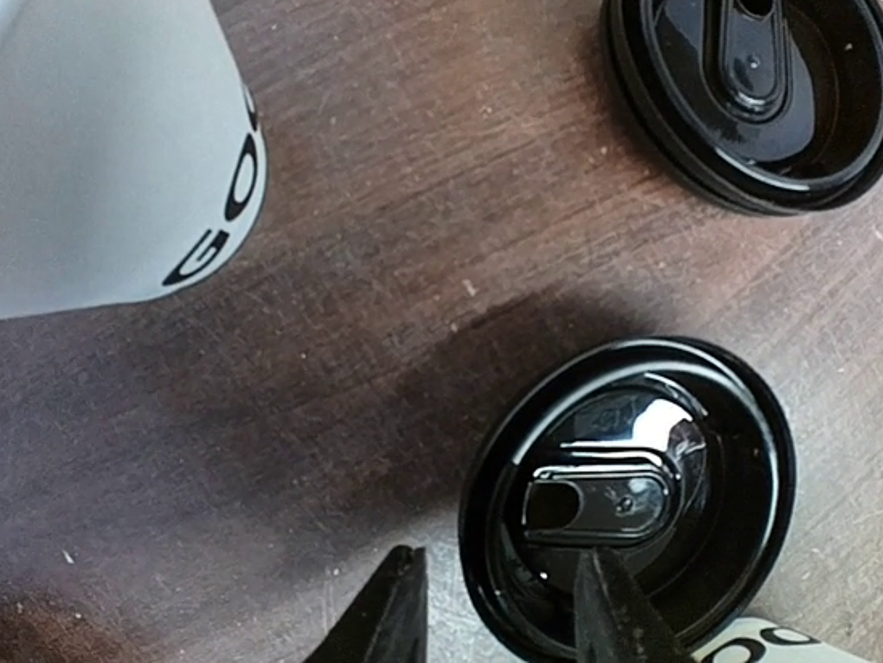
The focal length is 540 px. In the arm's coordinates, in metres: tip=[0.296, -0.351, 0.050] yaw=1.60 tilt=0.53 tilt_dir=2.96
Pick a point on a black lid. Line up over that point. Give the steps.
Black lid: at (751, 50)
Where the gripper would land: (494, 544)
Offset right in the image ≈ 0.072 m
Offset up in the image ≈ 0.123 m
Image right, in the arm's axes = (cos(yaw), sin(yaw)) = (cos(1.60), sin(1.60)) = (-0.029, 1.000)
Image up, in the arm's axes = (-sin(yaw), cos(yaw)) = (-1.000, -0.029)
Move = offset right × image right + offset up × image up = 0.072 × (-0.029, 1.000) + 0.123 × (-1.000, -0.029) = (-0.125, 0.068) m
New position = tip + move = (0.296, -0.351) + (-0.125, 0.068) = (0.171, -0.283) m
Length of the move = √((-0.125)² + 0.068²) = 0.142 m
Lined up already (within 0.02 m)? 0.142 ≥ 0.02, so no
